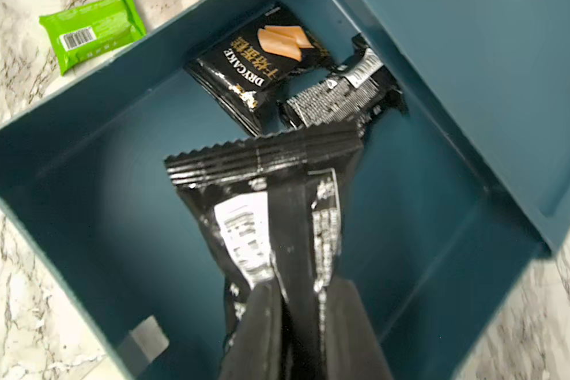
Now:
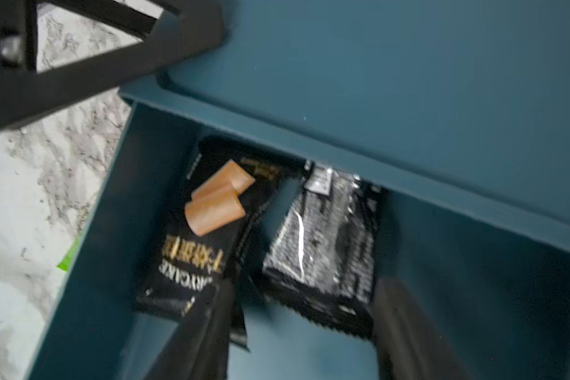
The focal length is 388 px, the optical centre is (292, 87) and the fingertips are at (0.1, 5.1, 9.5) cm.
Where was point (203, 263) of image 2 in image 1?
[261, 68]
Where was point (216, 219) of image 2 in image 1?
[279, 50]
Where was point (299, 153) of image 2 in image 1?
[366, 41]
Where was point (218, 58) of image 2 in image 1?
out of view
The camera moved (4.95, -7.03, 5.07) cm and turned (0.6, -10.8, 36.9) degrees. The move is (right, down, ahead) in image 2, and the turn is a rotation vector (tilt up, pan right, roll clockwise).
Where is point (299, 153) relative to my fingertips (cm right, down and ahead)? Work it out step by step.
In image 1: (366, 41)
Lens distortion: small
Without the rotation = (366, 41) rotated by (-0.6, 10.8, -36.9) degrees = (396, -17)
Shift in y = -17 - 153 = -170 px
Pixels from centre = -17 - 87 = -104 px
Depth = (focal length × move down - pixels from centre × move ahead) / shift = (388 × (-7.03) - (-104) × 5.07) / (-170) = (-2727.64 - (-527.28)) / (-170) = -2200.36 / (-170) = 12.9 cm
Right of the camera = (x - centre x) × depth / focal length = (299 - 292) × 12.9 / 388 = 0.2 cm
Down from the camera = (y - centre y) × depth / focal length = (153 - 87) × 12.9 / 388 = 2.2 cm
From the fingertips = (right, down, depth) - fingertips = (0.2, 2.2, 12.9) - (0.1, 5.1, 9.5) = (0.1, -2.9, 3.4) cm
Between the fingers? no
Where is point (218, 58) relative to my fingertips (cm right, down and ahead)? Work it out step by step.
In image 1: out of view, so can't triangulate
Estimated depth ≈ 13.9 cm
Right of the camera = (x - centre x) × depth / focal length = (218 - 292) × 13.9 / 388 = -2.7 cm
Down from the camera = (y - centre y) × depth / focal length = (58 - 87) × 13.9 / 388 = -1.0 cm
From the fingertips = (right, down, depth) - fingertips = (-2.7, -1.0, 13.9) - (0.1, 5.1, 9.5) = (-2.8, -6.1, 4.4) cm
Between the fingers? no
